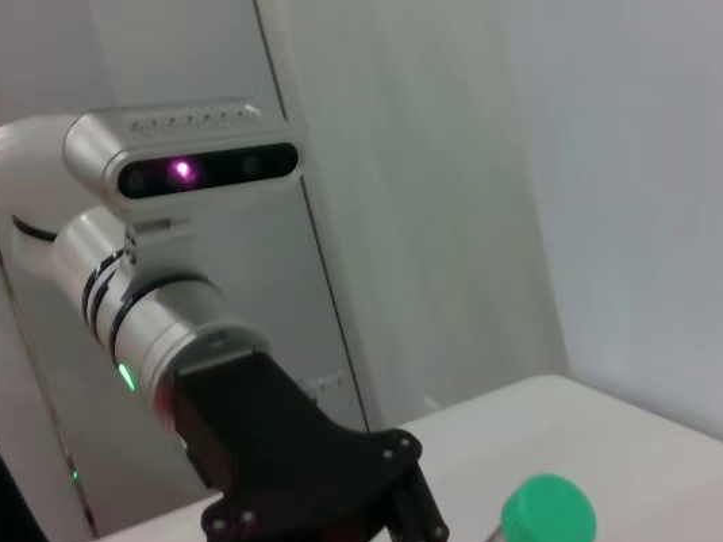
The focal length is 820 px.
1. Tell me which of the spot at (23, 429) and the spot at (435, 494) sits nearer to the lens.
The spot at (435, 494).
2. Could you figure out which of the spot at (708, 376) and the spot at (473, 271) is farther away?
The spot at (473, 271).
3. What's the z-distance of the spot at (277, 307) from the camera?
188.5 centimetres.
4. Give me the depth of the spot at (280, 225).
183.7 centimetres.
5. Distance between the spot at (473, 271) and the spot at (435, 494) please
47.2 centimetres.
